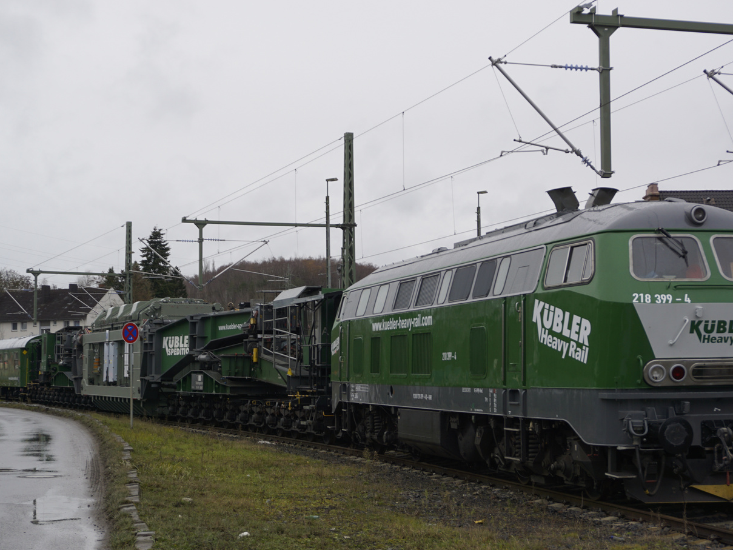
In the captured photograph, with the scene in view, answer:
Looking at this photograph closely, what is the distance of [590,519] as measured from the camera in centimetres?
1014

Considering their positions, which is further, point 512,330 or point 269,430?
point 269,430

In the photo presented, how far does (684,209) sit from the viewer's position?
10.4 metres

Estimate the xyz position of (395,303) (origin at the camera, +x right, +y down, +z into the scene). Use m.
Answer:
(0.50, 0.49, 15.56)

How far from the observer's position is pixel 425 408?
46.5 feet

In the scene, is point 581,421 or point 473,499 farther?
point 473,499

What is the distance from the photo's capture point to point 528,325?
11.1 m

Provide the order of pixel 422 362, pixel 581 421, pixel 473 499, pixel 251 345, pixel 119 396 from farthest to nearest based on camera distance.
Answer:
pixel 119 396
pixel 251 345
pixel 422 362
pixel 473 499
pixel 581 421

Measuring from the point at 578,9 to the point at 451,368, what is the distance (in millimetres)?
6360

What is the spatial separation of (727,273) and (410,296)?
19.3 ft

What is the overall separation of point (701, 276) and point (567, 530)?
316cm

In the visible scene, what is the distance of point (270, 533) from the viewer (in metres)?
9.16

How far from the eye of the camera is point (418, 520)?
10.1 m

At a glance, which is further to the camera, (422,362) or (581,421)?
(422,362)

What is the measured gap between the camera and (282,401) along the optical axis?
22.5 metres

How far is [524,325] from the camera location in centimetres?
1119

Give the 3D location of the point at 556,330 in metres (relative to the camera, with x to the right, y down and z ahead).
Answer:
(2.21, 0.65, 10.53)

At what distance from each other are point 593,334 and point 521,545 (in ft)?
8.24

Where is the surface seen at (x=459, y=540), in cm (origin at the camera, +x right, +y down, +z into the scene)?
(89, 256, 872)

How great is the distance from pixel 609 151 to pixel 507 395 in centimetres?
493

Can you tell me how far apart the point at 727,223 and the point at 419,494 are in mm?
5360

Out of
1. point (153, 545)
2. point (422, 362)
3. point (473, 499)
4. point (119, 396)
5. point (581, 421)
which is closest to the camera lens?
point (153, 545)

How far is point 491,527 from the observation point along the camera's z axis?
9.67 meters
